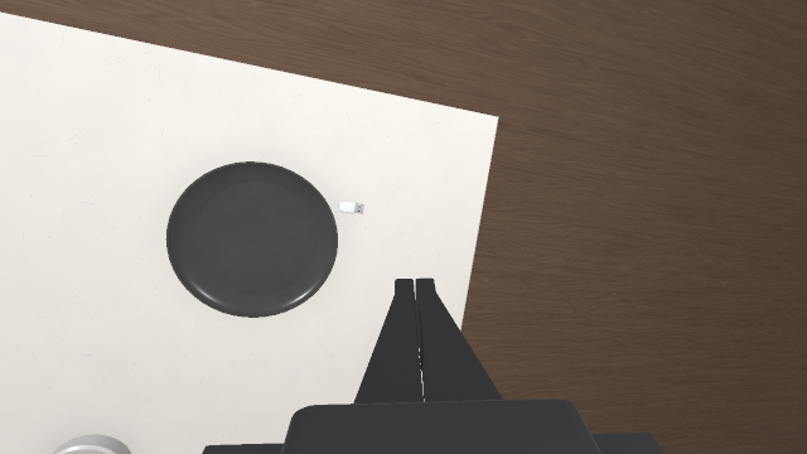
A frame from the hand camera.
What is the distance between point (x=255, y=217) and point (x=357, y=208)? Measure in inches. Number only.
5.0

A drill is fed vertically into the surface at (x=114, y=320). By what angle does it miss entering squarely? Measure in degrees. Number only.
0

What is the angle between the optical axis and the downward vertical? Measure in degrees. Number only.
18

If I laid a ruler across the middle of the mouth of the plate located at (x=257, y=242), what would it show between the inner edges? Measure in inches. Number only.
7.5

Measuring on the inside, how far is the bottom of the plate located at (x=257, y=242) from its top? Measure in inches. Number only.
0.6

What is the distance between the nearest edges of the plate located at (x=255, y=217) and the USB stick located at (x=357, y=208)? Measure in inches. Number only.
0.5

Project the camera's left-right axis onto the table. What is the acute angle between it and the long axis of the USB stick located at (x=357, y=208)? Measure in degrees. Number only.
10

